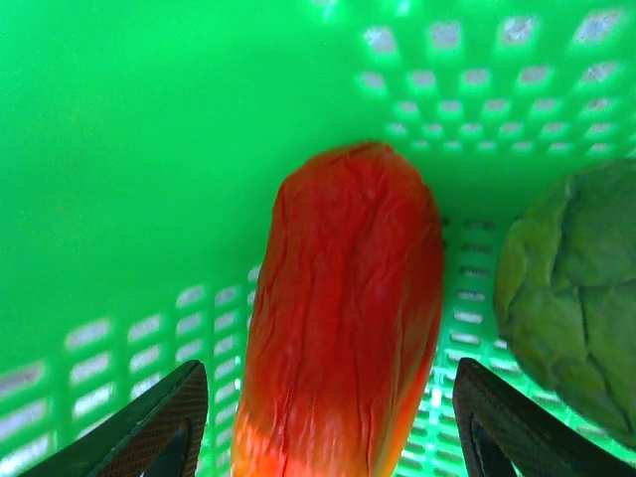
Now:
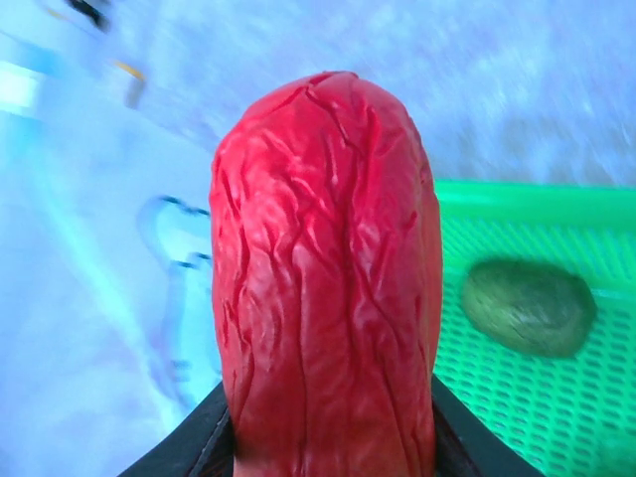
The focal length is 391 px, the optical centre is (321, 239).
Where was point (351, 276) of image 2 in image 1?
moved
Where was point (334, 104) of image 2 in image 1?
moved
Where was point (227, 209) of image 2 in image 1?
moved
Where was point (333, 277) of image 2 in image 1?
moved
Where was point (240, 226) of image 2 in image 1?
moved
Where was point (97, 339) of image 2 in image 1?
out of view
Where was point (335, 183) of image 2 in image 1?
moved
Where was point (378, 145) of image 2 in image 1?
moved
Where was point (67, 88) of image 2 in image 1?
out of view
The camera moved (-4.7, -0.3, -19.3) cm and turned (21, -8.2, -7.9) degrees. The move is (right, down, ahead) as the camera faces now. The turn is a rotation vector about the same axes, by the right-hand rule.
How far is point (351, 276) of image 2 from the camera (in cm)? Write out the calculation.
Match in image 1: it moved, so can't triangulate
Depth by eye: about 6.8 cm
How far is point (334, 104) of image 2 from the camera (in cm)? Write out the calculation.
Match in image 1: it moved, so can't triangulate
Depth by eye: about 7.5 cm
